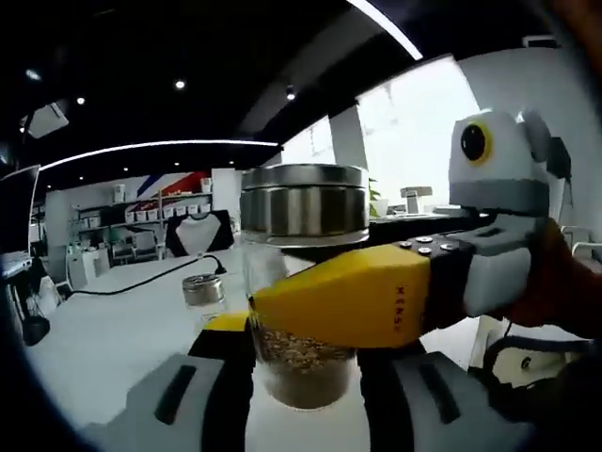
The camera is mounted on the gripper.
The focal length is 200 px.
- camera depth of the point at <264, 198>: 6.7 cm
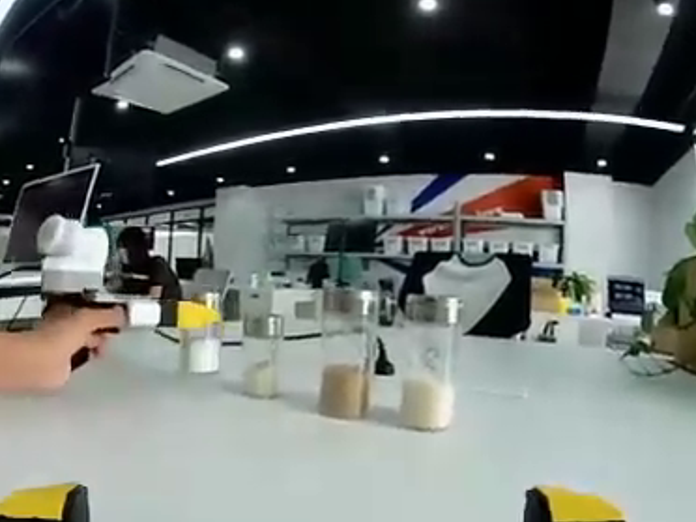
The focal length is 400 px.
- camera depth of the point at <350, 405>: 35.1 cm
